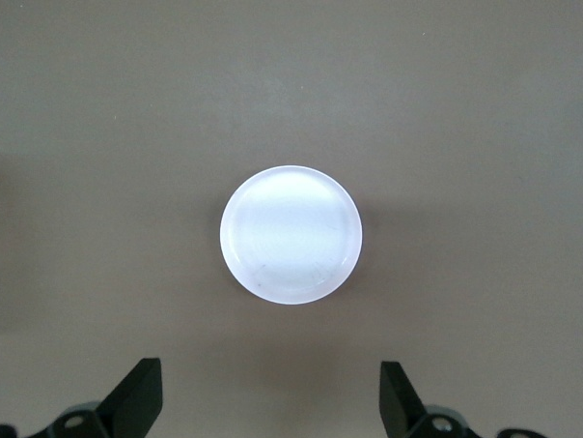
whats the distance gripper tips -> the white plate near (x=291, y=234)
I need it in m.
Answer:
The white plate near (x=291, y=234) is 0.342 metres away.
